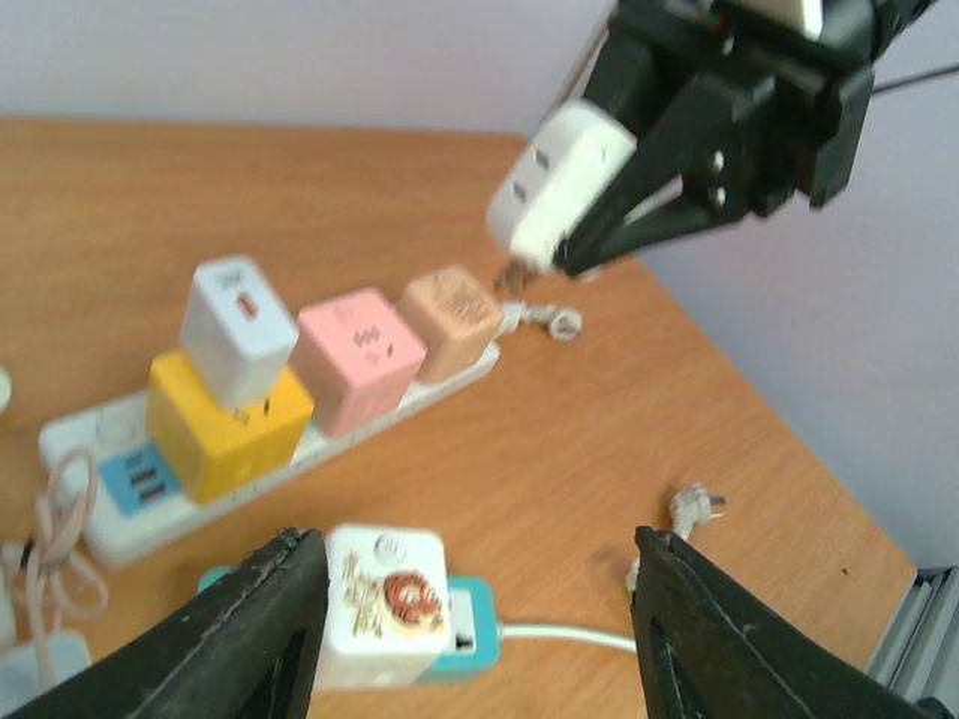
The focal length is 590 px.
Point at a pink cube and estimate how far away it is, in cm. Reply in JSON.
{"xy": [357, 358], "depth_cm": 33.3}
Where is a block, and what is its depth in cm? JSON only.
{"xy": [215, 448], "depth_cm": 26.7}
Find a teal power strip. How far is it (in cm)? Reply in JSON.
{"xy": [471, 655], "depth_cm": 31.3}
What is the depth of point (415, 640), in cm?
24.6
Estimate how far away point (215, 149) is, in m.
0.54
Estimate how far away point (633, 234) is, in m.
0.22
